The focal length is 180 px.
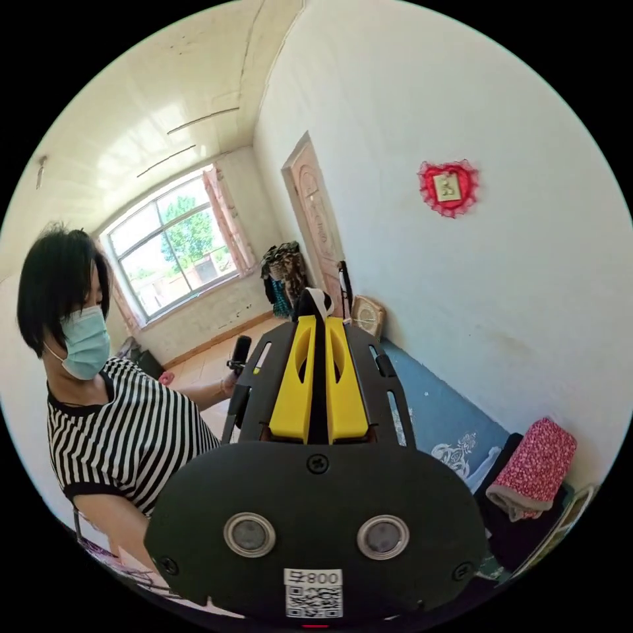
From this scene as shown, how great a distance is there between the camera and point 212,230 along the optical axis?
2.628m

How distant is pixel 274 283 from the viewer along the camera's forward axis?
8.688 ft

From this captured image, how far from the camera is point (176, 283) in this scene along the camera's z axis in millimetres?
2716

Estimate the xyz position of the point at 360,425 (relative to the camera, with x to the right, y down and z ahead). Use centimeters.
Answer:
(1.6, 3.8, 6.0)

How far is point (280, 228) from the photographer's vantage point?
2.778m

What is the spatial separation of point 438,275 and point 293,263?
1.948 meters

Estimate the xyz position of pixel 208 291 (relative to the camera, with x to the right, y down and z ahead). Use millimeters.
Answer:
(-1835, -500, 2814)

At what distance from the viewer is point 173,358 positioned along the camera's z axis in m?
2.934

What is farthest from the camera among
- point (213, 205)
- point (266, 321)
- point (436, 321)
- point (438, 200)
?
point (266, 321)

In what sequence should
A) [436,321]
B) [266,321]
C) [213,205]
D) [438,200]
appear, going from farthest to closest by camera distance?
[266,321]
[213,205]
[436,321]
[438,200]

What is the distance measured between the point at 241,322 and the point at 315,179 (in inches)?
104.89

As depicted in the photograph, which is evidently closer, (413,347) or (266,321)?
(413,347)

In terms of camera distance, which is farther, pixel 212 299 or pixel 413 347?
pixel 212 299

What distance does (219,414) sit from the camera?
184.3cm

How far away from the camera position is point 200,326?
9.764ft

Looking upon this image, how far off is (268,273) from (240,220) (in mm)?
1103

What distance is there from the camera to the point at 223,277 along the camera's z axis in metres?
2.952

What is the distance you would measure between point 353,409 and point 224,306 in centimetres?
338.1

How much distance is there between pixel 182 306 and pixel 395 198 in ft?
11.098

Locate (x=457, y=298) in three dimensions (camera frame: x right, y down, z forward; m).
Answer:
(0.659, -0.105, 0.702)

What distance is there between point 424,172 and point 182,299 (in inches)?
144.75

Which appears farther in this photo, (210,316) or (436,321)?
(210,316)

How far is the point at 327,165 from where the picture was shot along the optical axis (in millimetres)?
1069
